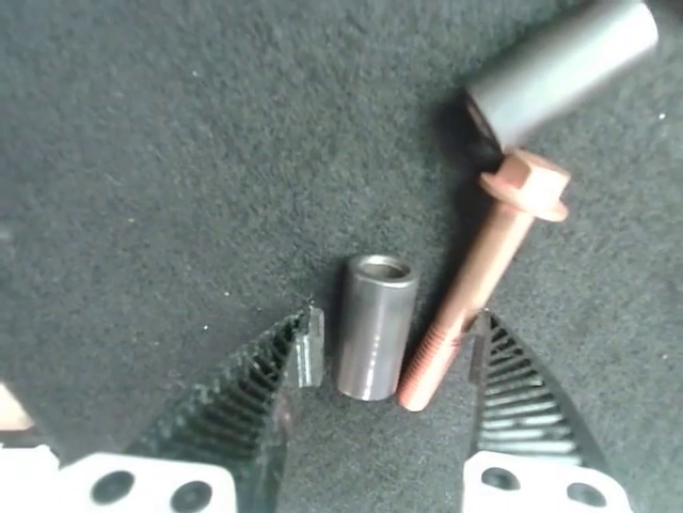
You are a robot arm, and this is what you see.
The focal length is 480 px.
**Question:** Tell me the distance between the camera and the spot at x=18, y=53.
a. 21 centimeters b. 12 centimeters
**Answer:** b

**Question:** From where this photo was taken, how far away is the short grey metal sleeve at x=377, y=327?
a. 45 centimeters b. 29 centimeters c. 19 centimeters d. 13 centimeters
**Answer:** d

**Question:** Work out whether the spot at x=273, y=40 or the spot at x=542, y=397 is the more distant one.
a. the spot at x=542, y=397 b. the spot at x=273, y=40
**Answer:** b

